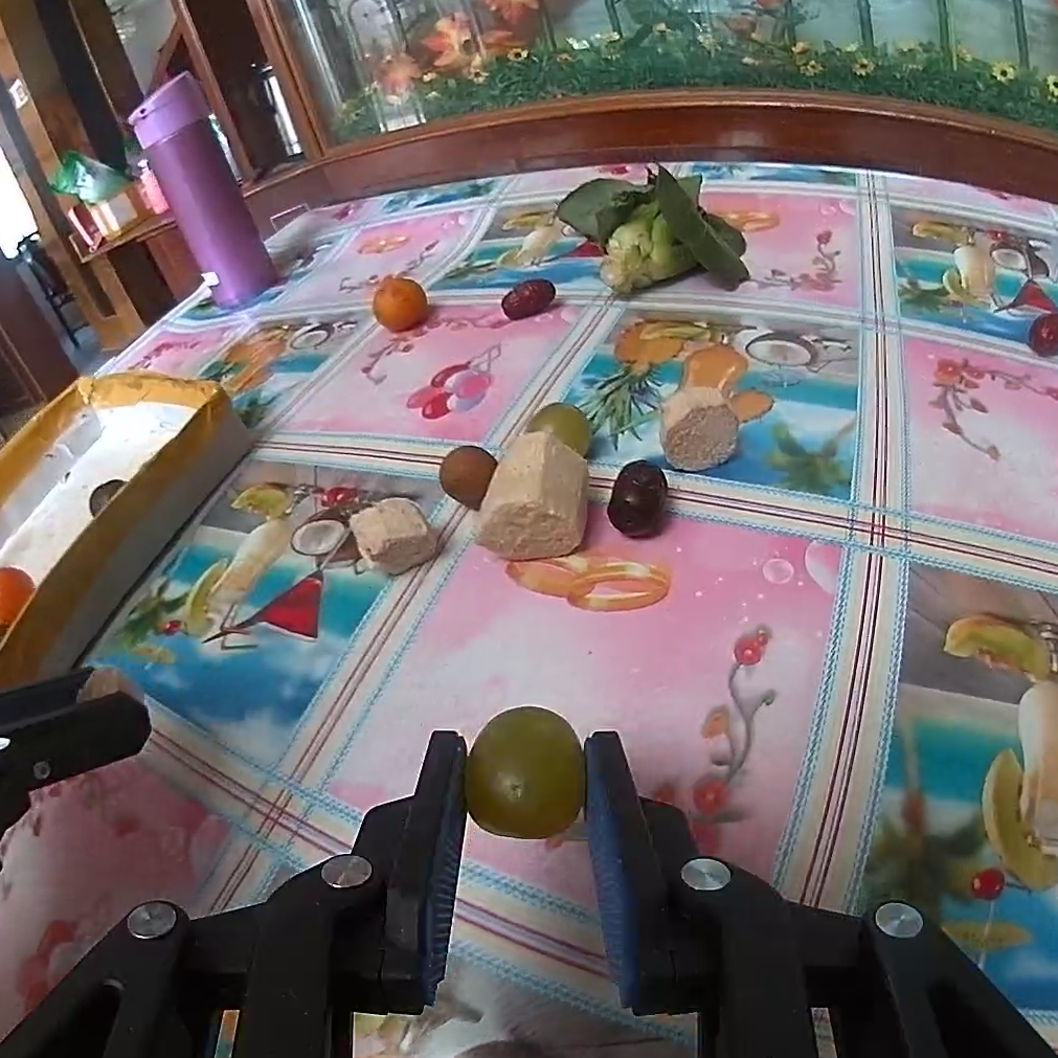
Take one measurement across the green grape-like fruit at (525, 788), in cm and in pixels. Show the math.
Physical span ≈ 2.5 cm
Edges: (525, 706), (525, 839)
Apparent span = 839 - 706 = 133 px
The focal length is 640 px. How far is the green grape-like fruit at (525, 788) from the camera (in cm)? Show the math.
Distance = focal length * physical span / apparent span = 640 * 2.5 / 133 = 12.0 cm
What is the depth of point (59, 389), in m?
3.03
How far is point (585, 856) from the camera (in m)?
0.15
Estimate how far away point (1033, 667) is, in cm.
14.2
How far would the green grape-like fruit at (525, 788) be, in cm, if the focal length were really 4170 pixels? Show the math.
Distance = focal length * physical span / apparent span = 4170 * 2.5 / 133 = 78.4 cm
